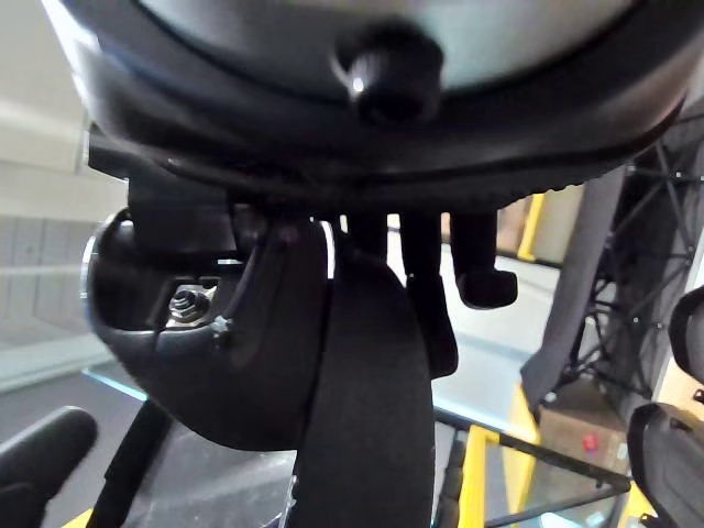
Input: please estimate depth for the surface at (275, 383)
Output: approximately 6.1 centimeters
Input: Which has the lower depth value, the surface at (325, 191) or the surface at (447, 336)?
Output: the surface at (325, 191)
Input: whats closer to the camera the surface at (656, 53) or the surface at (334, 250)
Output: the surface at (656, 53)
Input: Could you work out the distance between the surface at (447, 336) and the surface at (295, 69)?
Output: approximately 8.9 centimeters
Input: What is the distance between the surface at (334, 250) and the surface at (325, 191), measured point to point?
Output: approximately 2.6 centimeters
